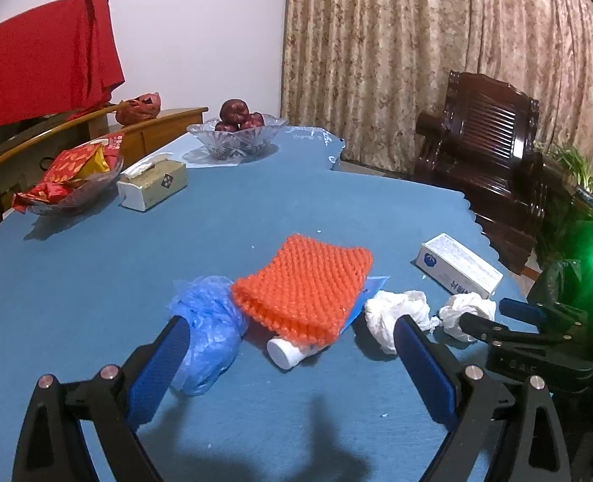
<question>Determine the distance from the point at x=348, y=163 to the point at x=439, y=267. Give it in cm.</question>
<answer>I get 212.5 centimeters.</answer>
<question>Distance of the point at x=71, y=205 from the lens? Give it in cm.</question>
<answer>Approximately 36.8 centimeters.</answer>
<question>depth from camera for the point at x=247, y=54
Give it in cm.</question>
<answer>The camera is 180.4 centimeters from the point at x=247, y=54.</answer>
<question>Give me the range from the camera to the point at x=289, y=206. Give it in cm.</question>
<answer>Looks like 41.9 centimeters.</answer>
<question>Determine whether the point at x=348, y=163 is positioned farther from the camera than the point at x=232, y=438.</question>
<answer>Yes</answer>
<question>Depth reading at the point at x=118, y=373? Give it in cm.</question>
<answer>Depth: 6.0 centimeters.</answer>
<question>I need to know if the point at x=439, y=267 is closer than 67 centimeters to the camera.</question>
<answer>Yes</answer>
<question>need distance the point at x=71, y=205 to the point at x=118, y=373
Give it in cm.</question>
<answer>Just about 50.6 centimeters.</answer>
